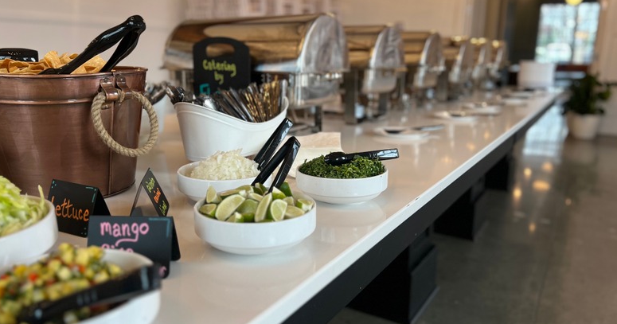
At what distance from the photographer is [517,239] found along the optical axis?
293cm

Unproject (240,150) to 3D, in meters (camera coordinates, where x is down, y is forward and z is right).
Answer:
(-0.02, 1.05, -0.14)

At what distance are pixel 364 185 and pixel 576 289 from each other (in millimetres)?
1800

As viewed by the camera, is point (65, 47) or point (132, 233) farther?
point (65, 47)

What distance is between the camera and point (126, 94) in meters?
0.97

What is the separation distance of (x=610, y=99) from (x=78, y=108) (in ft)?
24.7

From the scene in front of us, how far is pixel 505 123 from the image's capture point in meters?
2.50

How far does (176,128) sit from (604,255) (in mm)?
2316

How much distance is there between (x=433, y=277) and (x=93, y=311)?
187cm

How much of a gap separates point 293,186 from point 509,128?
1.49m

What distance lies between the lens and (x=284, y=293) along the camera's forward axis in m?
0.65

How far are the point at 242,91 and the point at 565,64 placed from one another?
1179 cm

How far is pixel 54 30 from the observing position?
11.2 ft

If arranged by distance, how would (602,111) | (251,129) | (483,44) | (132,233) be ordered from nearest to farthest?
(132,233), (251,129), (483,44), (602,111)

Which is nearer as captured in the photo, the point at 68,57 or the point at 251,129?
the point at 68,57

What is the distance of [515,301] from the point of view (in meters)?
2.17

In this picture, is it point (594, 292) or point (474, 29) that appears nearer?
point (594, 292)

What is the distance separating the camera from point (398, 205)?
3.43ft

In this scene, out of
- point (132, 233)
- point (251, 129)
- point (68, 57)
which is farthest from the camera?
point (251, 129)

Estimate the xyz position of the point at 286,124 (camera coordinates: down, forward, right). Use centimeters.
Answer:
(-8, 107, -5)

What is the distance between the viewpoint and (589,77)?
6.66 metres

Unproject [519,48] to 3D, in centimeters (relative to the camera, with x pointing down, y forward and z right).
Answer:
(-276, 1237, 516)

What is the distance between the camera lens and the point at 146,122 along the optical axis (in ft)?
4.60
